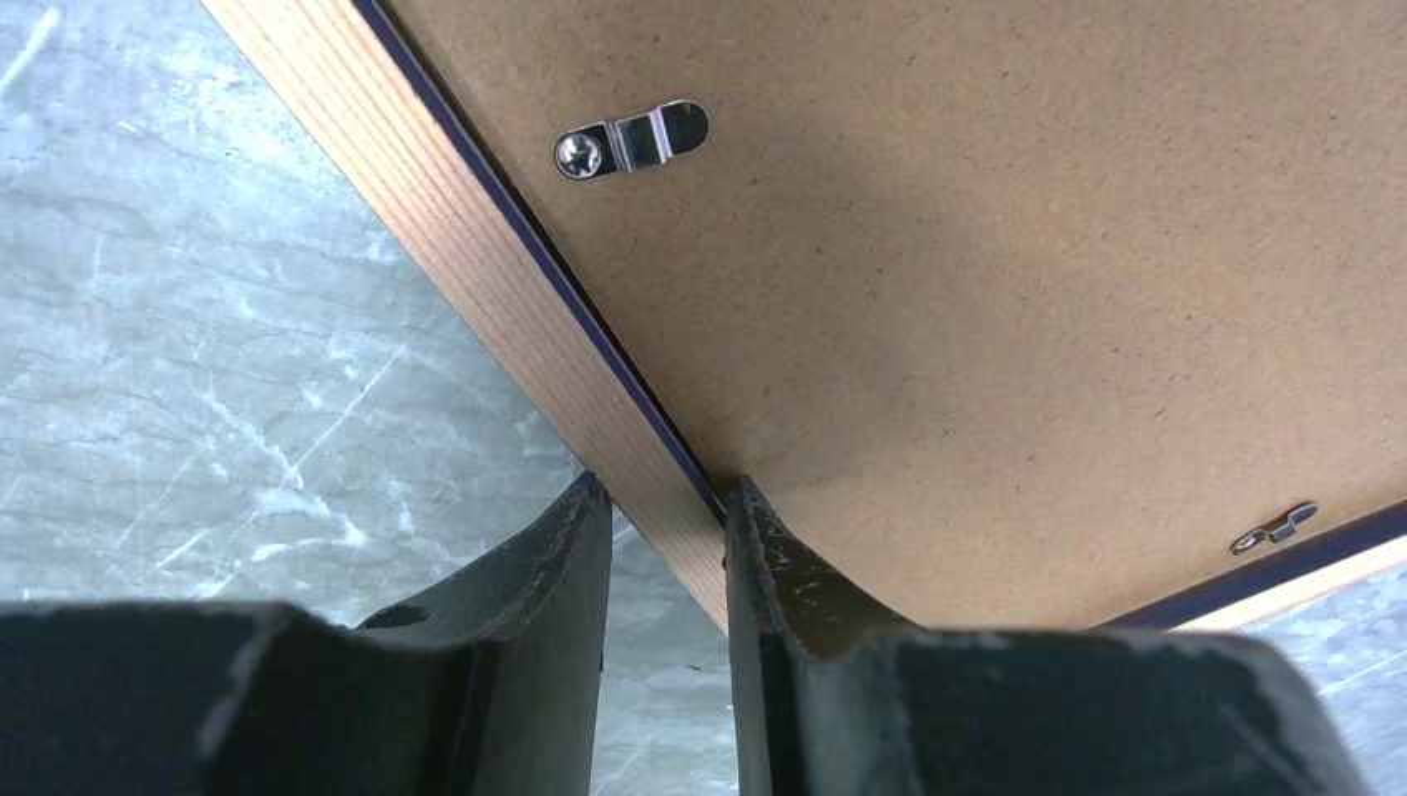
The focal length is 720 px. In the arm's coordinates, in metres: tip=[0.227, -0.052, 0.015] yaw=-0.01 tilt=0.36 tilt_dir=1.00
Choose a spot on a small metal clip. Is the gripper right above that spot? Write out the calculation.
Small metal clip: at (628, 145)
Where the gripper would land: (670, 478)
Error right in the picture ≈ -0.006 m
Error up in the picture ≈ 0.068 m
Picture right, in the arm's axes = (cos(yaw), sin(yaw)) = (cos(-0.01), sin(-0.01)) = (1.000, -0.010)
Picture up, in the arm's axes = (-sin(yaw), cos(yaw)) = (0.010, 1.000)
Move = error right × picture right + error up × picture up = -0.006 × (1.000, -0.010) + 0.068 × (0.010, 1.000) = (-0.005, 0.068) m
Goal = tip + move = (0.227, -0.052) + (-0.005, 0.068) = (0.222, 0.016) m
Distance to move = √((-0.005)² + 0.068²) = 0.068 m
Lined up (within 0.02 m)? 0.068 ≥ 0.02, so no
